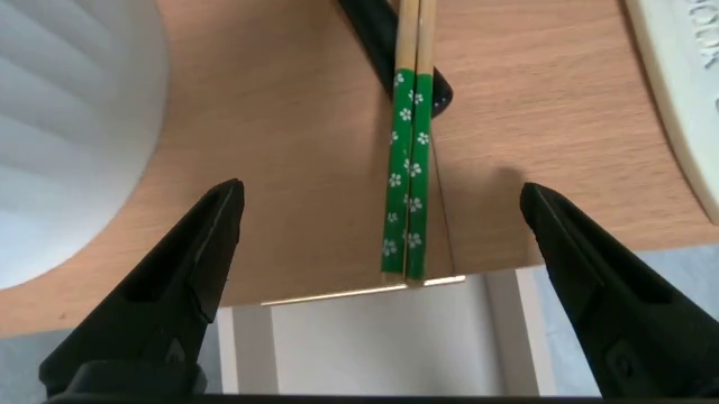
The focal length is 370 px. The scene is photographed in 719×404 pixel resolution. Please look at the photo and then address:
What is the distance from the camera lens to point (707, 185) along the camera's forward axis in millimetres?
132

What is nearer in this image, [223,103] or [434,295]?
[223,103]

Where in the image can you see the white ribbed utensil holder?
[67, 124]

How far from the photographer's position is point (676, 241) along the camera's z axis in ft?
0.45

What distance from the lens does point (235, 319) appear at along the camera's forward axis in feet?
1.36

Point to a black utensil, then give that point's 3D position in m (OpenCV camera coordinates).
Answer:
[382,51], at (0.011, -0.067, 0.162)

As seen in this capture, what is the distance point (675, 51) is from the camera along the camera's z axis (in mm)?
143

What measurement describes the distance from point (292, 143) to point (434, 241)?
7.4 centimetres

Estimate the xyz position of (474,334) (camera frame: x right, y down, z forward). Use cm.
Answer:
(16.6, 18.4, 51.8)

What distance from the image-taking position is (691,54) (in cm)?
14.4

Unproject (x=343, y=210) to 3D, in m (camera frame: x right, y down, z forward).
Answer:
(-0.006, 0.003, 0.155)

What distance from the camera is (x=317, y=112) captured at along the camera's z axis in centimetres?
16.4

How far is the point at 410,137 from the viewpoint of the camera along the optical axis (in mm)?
148

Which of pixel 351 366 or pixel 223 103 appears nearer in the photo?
pixel 223 103

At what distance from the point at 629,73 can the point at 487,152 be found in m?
0.07

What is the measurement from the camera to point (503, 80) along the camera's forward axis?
0.525ft

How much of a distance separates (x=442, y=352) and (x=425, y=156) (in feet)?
1.47

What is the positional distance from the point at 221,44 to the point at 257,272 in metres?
0.11
